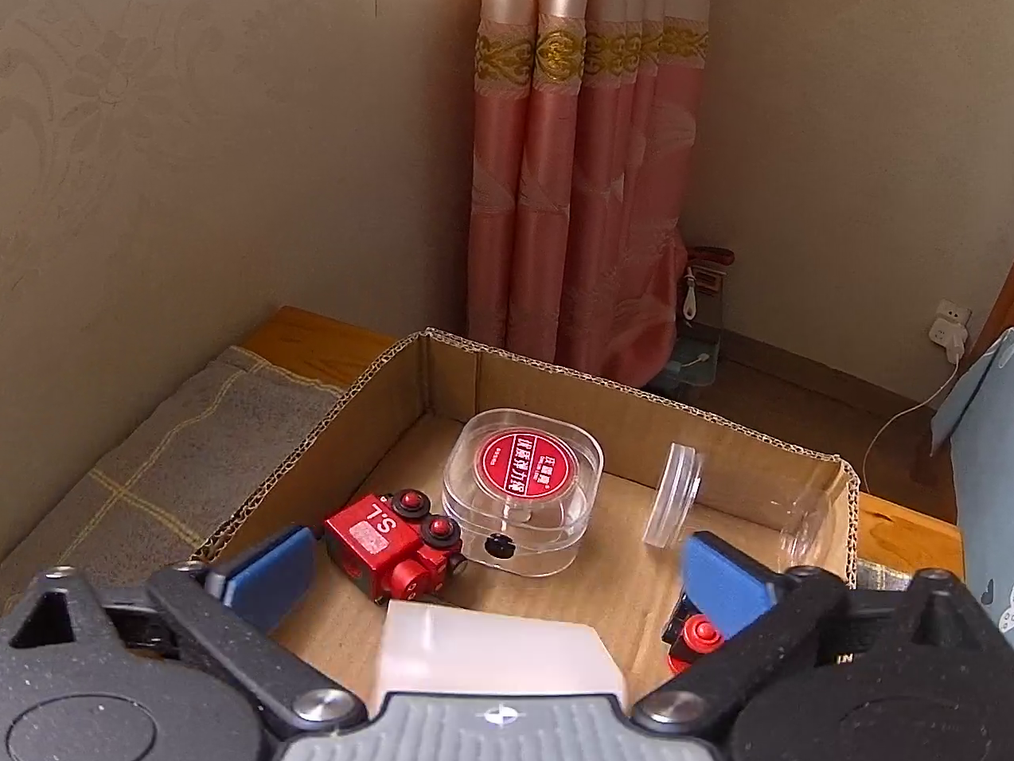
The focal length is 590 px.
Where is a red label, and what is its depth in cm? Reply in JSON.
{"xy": [522, 462], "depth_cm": 28.5}
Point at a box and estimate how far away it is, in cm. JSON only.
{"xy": [394, 427], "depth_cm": 33.6}
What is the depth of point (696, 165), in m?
1.121
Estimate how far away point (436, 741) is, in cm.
5.2
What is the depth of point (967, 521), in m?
0.756
